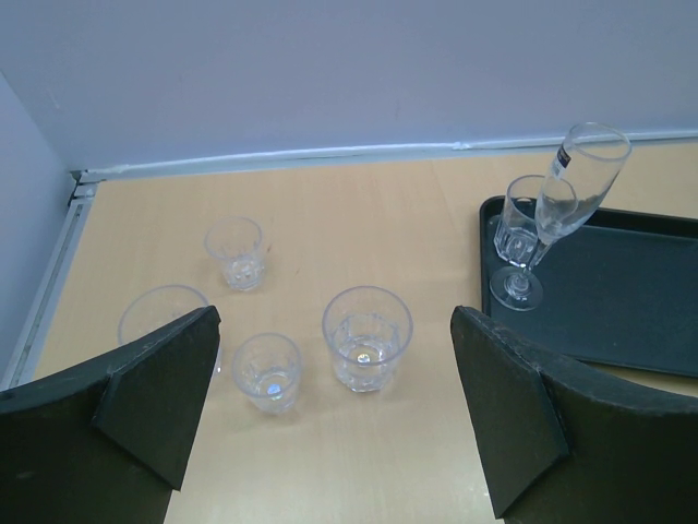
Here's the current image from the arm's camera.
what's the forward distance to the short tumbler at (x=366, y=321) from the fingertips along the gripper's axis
About 6 inches

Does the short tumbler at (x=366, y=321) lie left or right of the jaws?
Right

